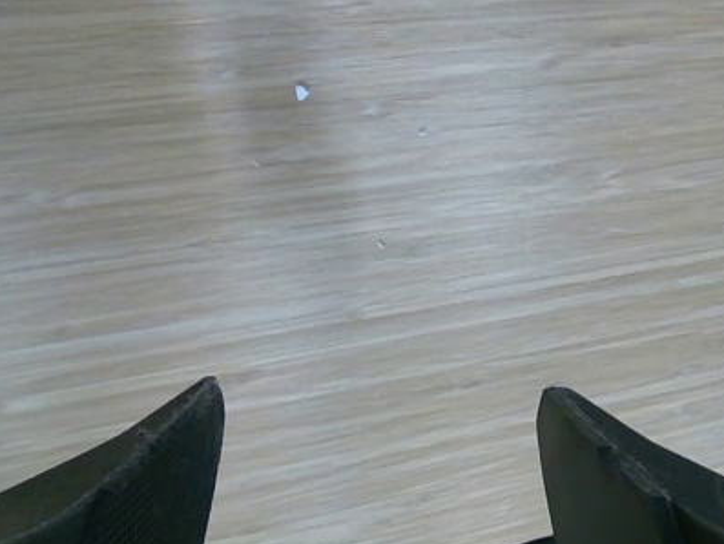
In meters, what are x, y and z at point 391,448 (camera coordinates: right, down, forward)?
(0.012, 0.073, 0.292)

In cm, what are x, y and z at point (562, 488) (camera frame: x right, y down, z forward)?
(3.6, 3.9, 12.6)

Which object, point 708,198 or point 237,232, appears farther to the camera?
point 708,198

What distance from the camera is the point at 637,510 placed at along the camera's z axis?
88mm

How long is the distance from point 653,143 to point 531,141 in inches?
2.12

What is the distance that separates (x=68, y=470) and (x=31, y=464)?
0.596ft

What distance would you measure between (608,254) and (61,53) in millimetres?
211

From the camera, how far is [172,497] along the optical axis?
113 millimetres

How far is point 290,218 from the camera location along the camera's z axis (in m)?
0.252

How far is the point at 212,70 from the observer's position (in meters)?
0.231

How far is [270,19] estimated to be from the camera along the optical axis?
0.231 metres

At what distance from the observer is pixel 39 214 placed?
23.2 cm

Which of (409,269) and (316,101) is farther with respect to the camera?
(409,269)

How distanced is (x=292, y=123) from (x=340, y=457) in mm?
133

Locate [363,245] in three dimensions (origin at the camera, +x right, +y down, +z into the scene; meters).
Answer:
(0.001, -0.009, 0.262)

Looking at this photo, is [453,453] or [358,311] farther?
[453,453]

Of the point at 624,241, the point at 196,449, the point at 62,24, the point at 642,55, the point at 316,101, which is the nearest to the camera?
the point at 196,449

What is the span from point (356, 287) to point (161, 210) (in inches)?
2.89

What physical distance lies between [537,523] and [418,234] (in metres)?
0.157

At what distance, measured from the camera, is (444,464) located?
0.302 metres

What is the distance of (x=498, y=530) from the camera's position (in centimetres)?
32.1

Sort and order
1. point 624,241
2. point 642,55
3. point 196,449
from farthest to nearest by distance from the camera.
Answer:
point 624,241
point 642,55
point 196,449

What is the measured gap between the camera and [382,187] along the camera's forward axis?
0.843 feet
